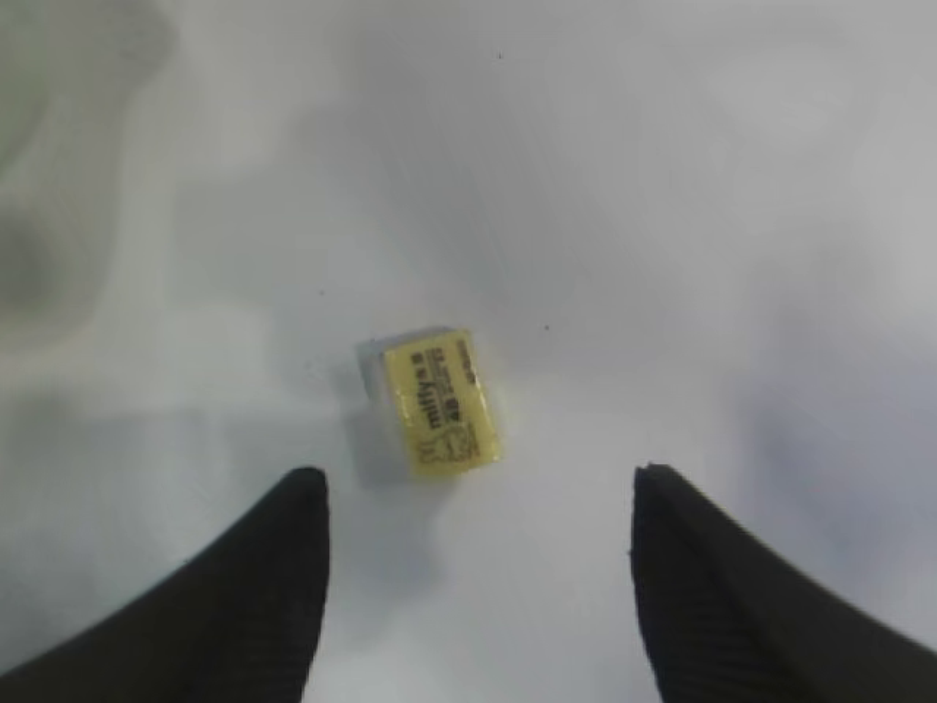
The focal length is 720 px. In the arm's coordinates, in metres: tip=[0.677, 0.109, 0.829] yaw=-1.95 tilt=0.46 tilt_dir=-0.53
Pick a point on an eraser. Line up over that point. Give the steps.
Eraser: at (434, 406)
Where the gripper would land: (462, 477)
Offset right in the picture: about -0.007 m
Offset up in the picture: about 0.018 m
Picture right, in the arm's axes = (cos(yaw), sin(yaw)) = (cos(-1.95), sin(-1.95)) = (-0.370, -0.929)
Picture up, in the arm's axes = (-sin(yaw), cos(yaw)) = (0.929, -0.370)
Move = offset right * picture right + offset up * picture up = -0.007 * (-0.370, -0.929) + 0.018 * (0.929, -0.370) = (0.019, 0.000) m
Goal = tip + move = (0.677, 0.109) + (0.019, 0.000) = (0.696, 0.109) m
Distance to move = sqrt(0.019^2 + 0.000^2) = 0.019 m
Already lined up (within 0.02 m)? 0.019 < 0.02, so yes
